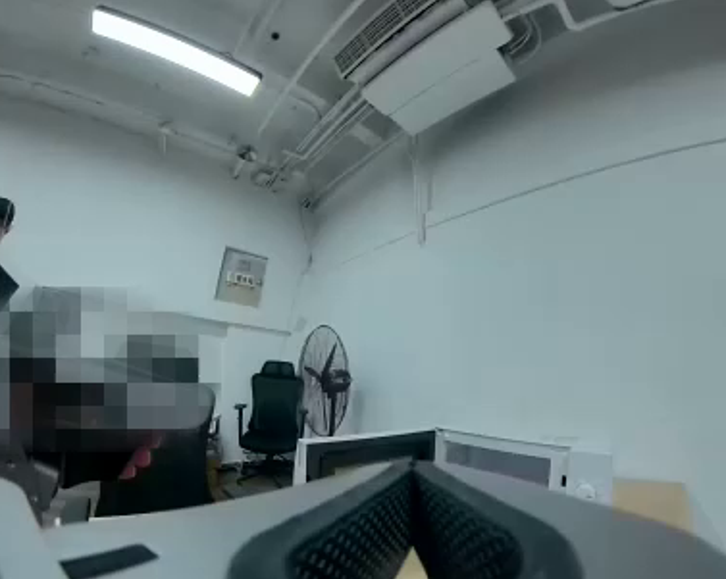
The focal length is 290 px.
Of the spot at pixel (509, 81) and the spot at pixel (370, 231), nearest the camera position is the spot at pixel (509, 81).
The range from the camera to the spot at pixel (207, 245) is 2.71m.
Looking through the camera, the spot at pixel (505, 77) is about 1.37m away.
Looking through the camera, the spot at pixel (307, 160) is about 2.73m away.
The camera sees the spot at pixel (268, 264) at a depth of 3.00m.
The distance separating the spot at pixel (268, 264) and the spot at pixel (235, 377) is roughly 1.16m.
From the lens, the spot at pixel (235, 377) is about 2.70m away.
